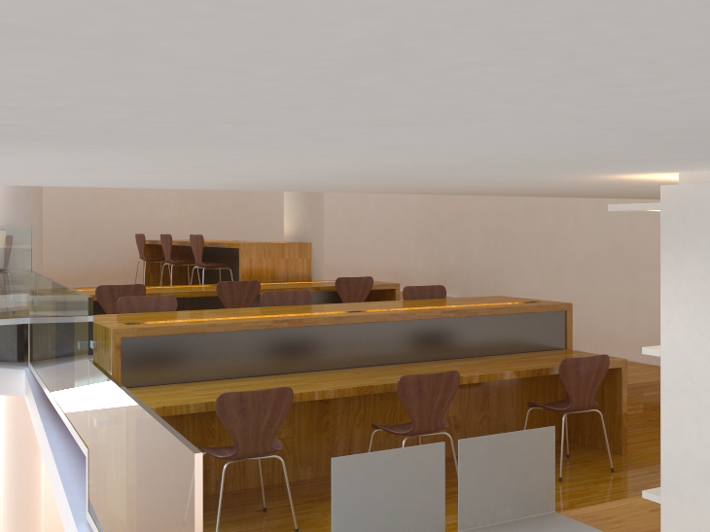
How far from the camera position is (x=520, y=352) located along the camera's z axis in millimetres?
5804

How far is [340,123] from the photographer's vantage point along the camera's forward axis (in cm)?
101

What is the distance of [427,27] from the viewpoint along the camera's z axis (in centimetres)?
53

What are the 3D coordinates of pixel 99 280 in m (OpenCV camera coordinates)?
(-3.32, 0.19, 11.09)

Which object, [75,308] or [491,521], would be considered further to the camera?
[75,308]

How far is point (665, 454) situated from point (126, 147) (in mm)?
1374

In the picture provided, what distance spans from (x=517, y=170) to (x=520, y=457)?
173 cm

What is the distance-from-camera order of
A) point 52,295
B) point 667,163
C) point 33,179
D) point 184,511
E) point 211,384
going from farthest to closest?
point 52,295, point 211,384, point 184,511, point 33,179, point 667,163

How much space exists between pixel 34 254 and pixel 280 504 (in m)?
5.45

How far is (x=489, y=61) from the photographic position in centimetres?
64

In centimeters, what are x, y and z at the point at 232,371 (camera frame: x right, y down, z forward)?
(-67, 58, 476)

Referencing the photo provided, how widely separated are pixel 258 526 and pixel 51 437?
209 cm

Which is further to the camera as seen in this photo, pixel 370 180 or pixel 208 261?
pixel 208 261

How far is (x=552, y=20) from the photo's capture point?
0.52 meters

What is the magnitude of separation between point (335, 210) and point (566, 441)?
6.73 metres

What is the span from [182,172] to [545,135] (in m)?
0.95

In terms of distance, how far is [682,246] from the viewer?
1.91m

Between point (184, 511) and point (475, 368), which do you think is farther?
point (475, 368)

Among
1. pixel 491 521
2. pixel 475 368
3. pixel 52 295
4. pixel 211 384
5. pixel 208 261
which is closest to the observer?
pixel 491 521

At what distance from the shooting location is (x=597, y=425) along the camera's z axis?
5.72 metres

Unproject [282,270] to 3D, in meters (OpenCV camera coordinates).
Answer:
(-0.71, 0.05, 8.38)

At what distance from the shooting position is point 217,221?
11886mm

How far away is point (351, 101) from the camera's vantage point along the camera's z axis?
2.75ft
